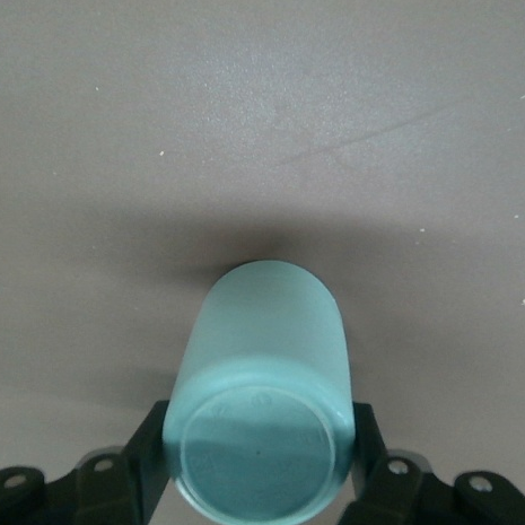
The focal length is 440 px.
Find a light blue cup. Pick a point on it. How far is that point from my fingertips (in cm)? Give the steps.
Where the fingertips would meet: pixel (266, 425), depth ≈ 16.4 cm
Light blue cup: pixel (259, 436), depth ≈ 12.1 cm
Forward = object depth - fingertip depth = 12.1 - 16.4 = -4.3 cm
Right of the fingertips ≈ 0.1 cm
Down from the fingertips ≈ -1.2 cm
Distance = √(forward² + right² + down²) = √((-4.3)² + 0.1² + (-1.2)²) = 4.5 cm
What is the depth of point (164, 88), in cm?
18.2
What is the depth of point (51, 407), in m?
0.211
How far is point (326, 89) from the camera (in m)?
0.181
